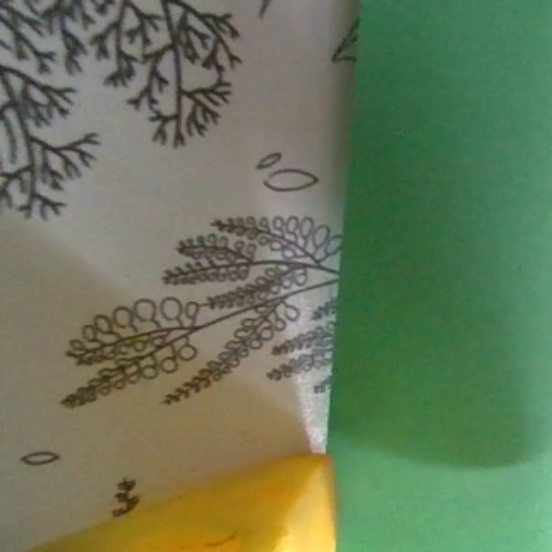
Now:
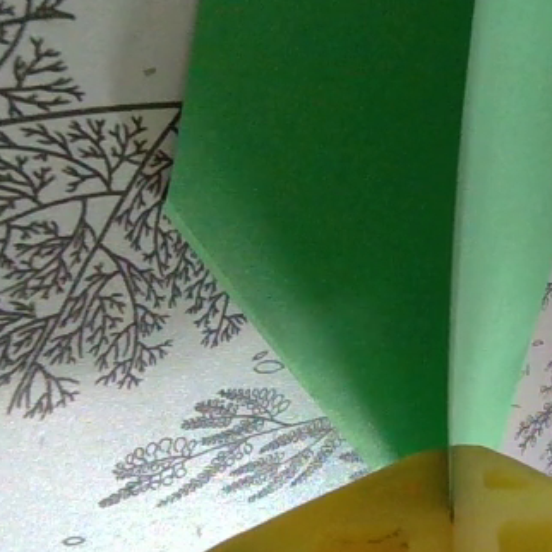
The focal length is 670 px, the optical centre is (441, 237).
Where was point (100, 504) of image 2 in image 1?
[65, 405]
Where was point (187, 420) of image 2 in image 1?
[171, 271]
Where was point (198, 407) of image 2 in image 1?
[183, 248]
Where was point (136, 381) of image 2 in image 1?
[54, 206]
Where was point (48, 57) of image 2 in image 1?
out of view
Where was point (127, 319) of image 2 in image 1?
out of view
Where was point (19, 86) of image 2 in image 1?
out of view
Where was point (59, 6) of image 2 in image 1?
out of view
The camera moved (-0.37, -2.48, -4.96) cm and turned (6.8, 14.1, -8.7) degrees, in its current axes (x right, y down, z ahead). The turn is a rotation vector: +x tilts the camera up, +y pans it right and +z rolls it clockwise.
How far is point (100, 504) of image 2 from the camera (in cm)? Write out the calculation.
Match in image 1: (65, 405)
Lens distortion: small
Corrected for the turn = (65, 405) rotated by (-6.8, -14.1, 8.7) degrees = (-250, 449)
Shift in x = -250 - 100 = -350 px
Pixels from centre = -250 - 441 = -691 px
Depth = (focal length * move right - pixels from centre * move ahead) / shift = (670 * (-0.37) - (-691) * (-4.96)) / (-350) = (-247.9 - 3427.36) / (-350) = -3675.26 / (-350) = 10.5 cm
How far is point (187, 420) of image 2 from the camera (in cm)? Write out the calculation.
Match in image 1: (171, 271)
Lens distortion: small
Corrected for the turn = (171, 271) rotated by (-6.8, -14.1, 8.7) degrees = (-60, 301)
Shift in x = -60 - 187 = -247 px
Pixels from centre = -60 - 441 = -501 px
Depth = (focal length * move right - pixels from centre * move ahead) / shift = (670 * (-0.37) - (-501) * (-4.96)) / (-247) = (-247.9 - 2484.96) / (-247) = -2732.86 / (-247) = 11.1 cm
